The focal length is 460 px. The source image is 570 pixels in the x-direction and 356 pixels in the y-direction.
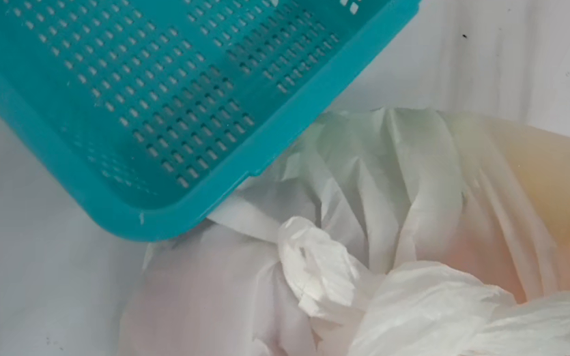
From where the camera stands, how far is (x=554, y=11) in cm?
39.6

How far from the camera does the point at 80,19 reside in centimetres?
36.0

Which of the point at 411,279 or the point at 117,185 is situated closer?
the point at 411,279

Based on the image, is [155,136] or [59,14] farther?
[59,14]

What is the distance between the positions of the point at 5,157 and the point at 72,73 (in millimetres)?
69

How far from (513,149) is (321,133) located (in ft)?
0.38

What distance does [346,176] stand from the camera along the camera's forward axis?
248 mm

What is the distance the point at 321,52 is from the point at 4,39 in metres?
0.24

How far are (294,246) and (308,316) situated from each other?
30 millimetres

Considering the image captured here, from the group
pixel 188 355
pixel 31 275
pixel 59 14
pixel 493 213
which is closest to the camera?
pixel 188 355

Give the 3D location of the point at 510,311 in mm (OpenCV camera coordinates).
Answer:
(102, 55, 203)

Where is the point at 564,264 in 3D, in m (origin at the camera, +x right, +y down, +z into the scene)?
(0.154, 0.044, 0.245)

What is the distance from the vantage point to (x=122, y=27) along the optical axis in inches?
14.23

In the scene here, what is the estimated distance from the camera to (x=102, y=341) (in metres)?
0.30

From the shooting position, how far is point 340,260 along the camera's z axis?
207 millimetres

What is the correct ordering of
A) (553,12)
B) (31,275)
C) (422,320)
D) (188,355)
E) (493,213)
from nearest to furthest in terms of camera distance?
1. (422,320)
2. (188,355)
3. (493,213)
4. (31,275)
5. (553,12)

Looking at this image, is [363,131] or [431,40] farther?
[431,40]

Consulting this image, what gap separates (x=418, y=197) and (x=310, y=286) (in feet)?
0.25

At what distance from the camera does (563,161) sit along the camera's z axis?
10.32 inches

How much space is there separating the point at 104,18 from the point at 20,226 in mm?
155

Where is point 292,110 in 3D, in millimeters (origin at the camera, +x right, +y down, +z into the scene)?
(5, -33, 234)

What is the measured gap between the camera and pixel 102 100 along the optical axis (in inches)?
13.42

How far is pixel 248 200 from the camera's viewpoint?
231mm
